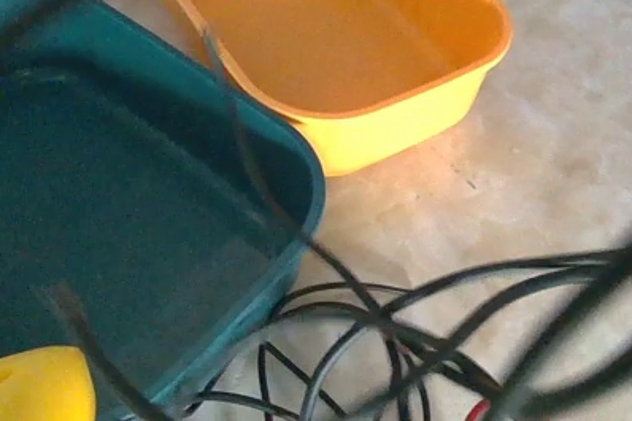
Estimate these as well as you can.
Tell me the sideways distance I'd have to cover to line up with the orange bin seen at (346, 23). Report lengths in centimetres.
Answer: Left: 1.7 centimetres
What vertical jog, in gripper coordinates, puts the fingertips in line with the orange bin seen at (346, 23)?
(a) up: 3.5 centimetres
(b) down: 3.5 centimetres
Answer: b
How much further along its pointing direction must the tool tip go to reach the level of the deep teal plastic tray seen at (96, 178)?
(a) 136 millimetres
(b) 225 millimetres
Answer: b
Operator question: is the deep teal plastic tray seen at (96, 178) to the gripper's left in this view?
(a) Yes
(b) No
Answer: a
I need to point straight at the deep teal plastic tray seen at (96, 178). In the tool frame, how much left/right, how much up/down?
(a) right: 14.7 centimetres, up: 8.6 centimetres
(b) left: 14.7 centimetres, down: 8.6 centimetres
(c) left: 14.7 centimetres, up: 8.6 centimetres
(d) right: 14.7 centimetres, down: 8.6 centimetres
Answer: b
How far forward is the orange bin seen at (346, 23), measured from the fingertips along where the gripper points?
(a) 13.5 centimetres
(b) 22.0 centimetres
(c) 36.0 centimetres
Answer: c
